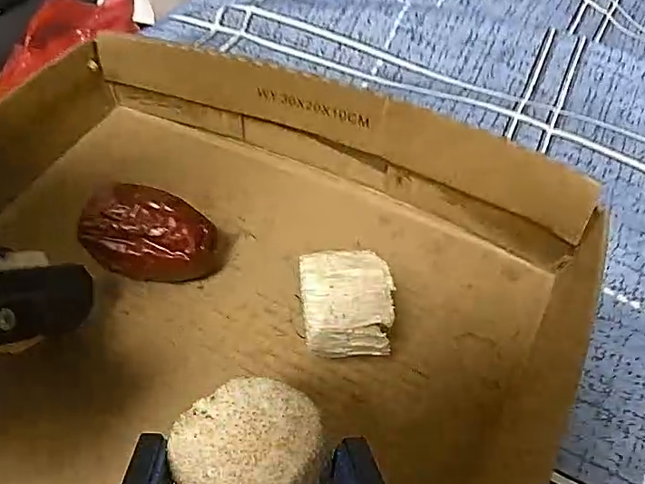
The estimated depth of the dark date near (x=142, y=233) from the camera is 16.3 centimeters.
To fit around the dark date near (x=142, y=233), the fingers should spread 2.8 centimeters.
